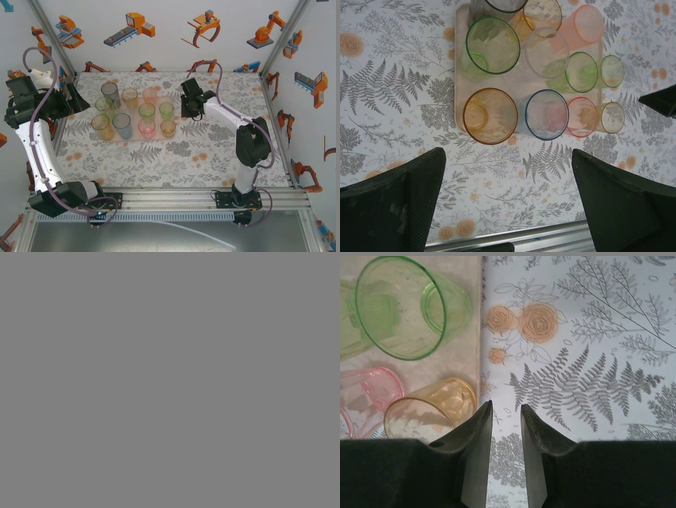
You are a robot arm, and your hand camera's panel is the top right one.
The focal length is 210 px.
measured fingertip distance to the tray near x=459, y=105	0.29 m
